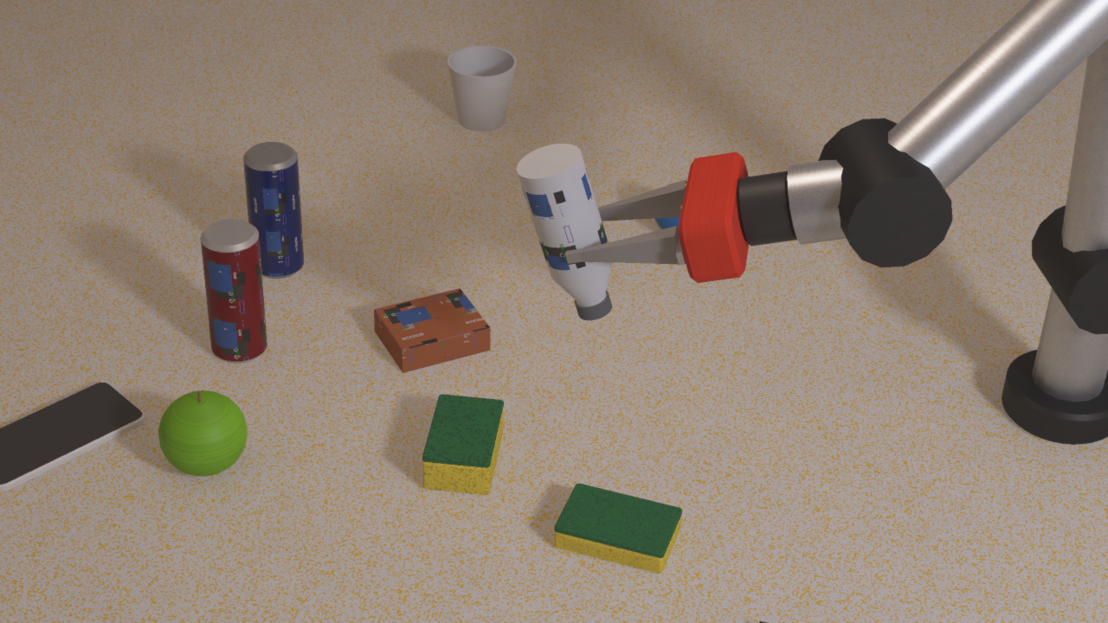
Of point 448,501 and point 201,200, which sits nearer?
point 448,501

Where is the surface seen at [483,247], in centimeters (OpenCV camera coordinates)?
(-7.4, -6.7, 190.2)

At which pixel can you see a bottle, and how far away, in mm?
(567, 223), 1471 mm

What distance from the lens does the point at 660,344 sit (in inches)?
69.75

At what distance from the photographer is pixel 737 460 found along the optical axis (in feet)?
5.352

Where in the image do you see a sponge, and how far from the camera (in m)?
[618,528], 1.517 m

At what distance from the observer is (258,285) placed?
1.690 metres

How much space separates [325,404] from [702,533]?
1.234 feet

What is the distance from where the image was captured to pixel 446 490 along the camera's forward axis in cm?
158.3

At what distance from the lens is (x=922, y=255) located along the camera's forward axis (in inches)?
55.97

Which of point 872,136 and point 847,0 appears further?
point 847,0

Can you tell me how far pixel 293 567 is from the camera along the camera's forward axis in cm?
150.3

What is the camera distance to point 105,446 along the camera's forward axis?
1.622 meters

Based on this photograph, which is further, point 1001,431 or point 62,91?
point 62,91

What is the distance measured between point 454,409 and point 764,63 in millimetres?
832

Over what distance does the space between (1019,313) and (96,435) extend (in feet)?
2.984

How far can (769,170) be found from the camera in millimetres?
2050

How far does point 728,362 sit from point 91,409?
599 millimetres

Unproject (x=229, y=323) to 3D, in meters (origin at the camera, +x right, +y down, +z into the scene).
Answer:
(-0.302, 0.011, 1.695)
